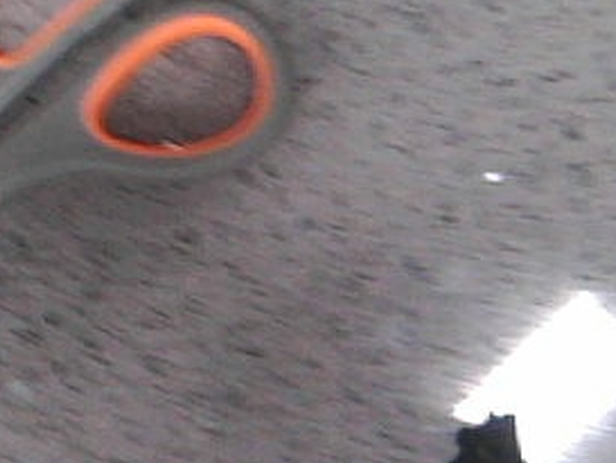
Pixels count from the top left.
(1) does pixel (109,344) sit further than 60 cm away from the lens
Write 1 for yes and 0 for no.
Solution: 0
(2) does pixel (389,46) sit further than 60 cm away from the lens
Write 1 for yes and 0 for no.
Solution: 0
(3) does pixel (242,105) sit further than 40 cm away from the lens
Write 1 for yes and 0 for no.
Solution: 0
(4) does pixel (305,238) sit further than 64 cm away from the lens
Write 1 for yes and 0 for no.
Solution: 0
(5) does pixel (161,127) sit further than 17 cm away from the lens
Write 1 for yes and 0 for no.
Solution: 1
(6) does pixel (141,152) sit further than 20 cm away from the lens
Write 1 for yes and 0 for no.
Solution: 1
